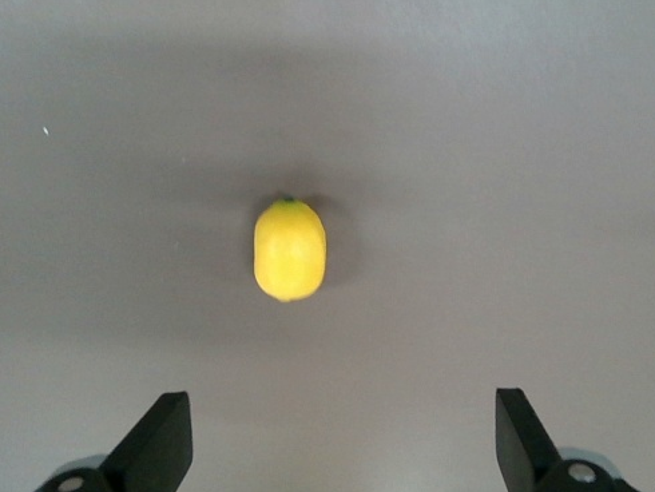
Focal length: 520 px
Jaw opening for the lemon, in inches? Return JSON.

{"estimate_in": 2.3}

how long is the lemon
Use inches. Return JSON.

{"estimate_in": 3.5}

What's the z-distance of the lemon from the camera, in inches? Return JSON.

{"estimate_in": 16.8}

